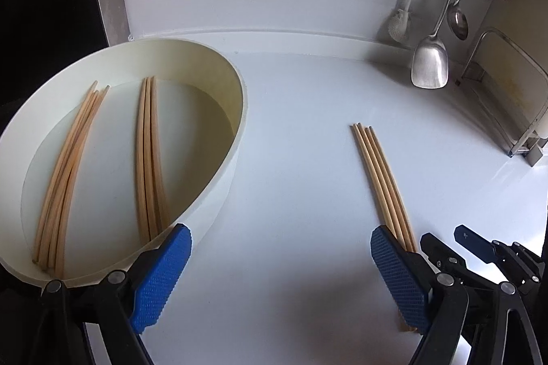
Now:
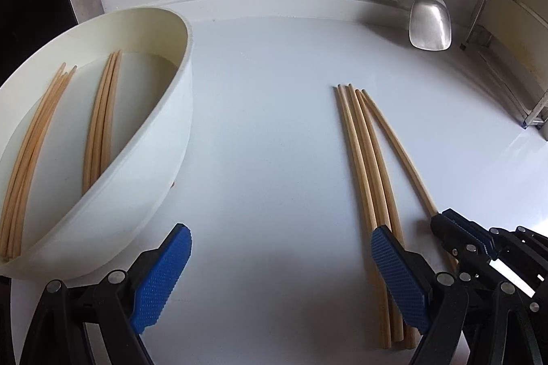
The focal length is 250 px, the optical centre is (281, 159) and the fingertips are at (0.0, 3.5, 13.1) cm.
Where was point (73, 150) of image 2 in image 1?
[119, 169]
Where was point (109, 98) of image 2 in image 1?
[152, 121]
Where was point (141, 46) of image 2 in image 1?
[176, 75]
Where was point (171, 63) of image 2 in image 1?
[207, 95]
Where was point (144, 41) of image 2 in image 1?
[179, 70]
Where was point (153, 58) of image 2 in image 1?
[188, 88]
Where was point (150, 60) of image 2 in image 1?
[185, 90]
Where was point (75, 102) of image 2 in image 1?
[114, 121]
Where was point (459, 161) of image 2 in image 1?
[450, 189]
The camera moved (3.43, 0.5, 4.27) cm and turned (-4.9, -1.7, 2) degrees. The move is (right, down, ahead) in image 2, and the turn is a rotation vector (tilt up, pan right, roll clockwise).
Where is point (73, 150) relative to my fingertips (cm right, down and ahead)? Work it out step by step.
In image 1: (119, 169)
Lens distortion: too large to triangulate
Estimated depth ≈ 16.0 cm
Right of the camera ≈ -18.0 cm
Down from the camera ≈ -0.7 cm
Offset = (right, down, depth) - fingertips = (-18.0, -0.7, 16.0) - (0.0, 3.5, 13.1) = (-18.0, -4.2, 2.9) cm
Between the fingers? no
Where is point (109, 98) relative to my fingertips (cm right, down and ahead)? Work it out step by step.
In image 1: (152, 121)
Lens distortion: too large to triangulate
Estimated depth ≈ 19.1 cm
Right of the camera ≈ -16.3 cm
Down from the camera ≈ -5.8 cm
Offset = (right, down, depth) - fingertips = (-16.3, -5.8, 19.1) - (0.0, 3.5, 13.1) = (-16.3, -9.3, 6.0) cm
Between the fingers? no
